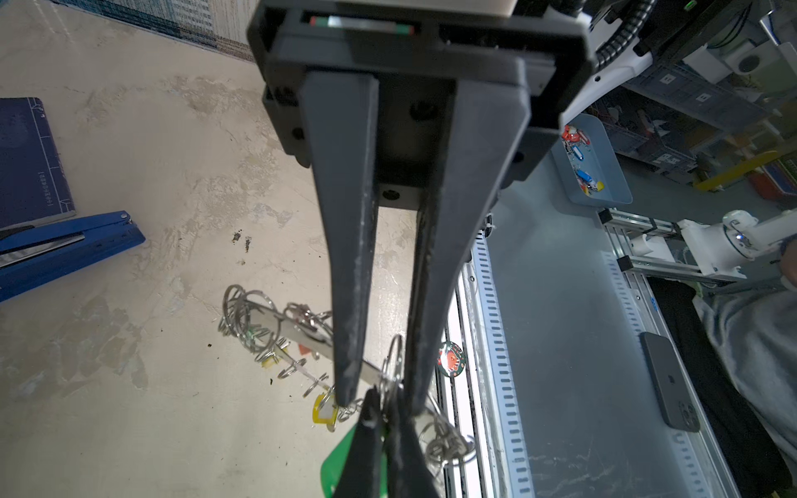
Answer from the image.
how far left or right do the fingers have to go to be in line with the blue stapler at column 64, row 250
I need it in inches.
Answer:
13.8 to the left
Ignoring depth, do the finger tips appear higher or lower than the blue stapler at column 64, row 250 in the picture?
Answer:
lower
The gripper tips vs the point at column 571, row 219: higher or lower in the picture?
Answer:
lower
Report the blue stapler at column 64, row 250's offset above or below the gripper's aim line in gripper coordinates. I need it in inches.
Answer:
2.4 down
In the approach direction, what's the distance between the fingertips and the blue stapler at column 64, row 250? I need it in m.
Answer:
0.216
